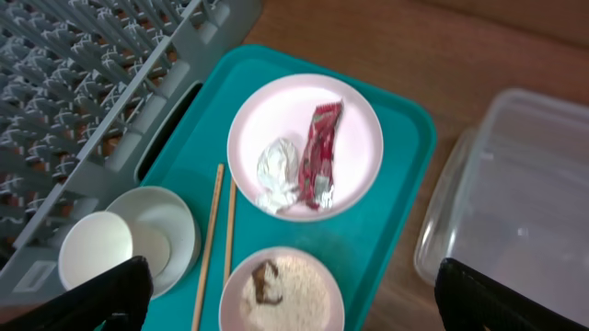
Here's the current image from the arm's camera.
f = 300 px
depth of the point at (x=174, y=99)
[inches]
I'd say 15 inches.
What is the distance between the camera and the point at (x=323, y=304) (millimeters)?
300 millimeters from the camera.
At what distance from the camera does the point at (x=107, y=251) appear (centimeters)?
That's 28 centimeters.
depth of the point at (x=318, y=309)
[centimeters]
30 centimeters or so.
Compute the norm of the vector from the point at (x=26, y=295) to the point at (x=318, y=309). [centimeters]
That's roughly 30 centimeters.
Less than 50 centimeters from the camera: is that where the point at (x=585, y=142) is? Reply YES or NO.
YES
